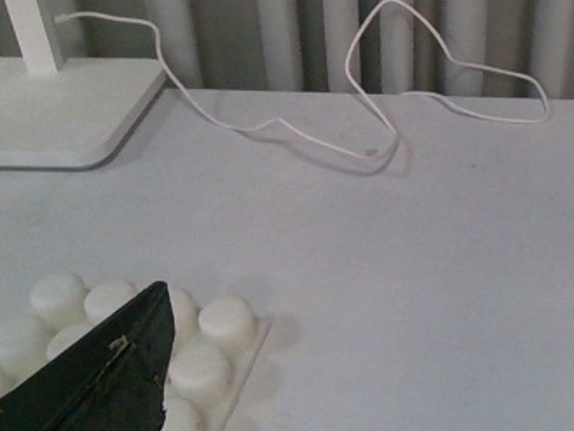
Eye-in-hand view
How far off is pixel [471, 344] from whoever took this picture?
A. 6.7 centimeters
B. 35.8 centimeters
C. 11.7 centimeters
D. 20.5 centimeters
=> B.
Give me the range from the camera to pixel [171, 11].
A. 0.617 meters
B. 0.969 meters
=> A.
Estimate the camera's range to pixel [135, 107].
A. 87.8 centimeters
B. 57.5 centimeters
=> B.
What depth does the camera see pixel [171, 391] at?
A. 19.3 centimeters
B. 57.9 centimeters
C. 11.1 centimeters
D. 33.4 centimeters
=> D.
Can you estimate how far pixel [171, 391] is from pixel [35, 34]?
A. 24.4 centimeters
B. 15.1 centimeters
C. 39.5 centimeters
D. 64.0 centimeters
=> C.
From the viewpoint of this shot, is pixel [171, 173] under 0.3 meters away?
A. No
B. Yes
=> A.
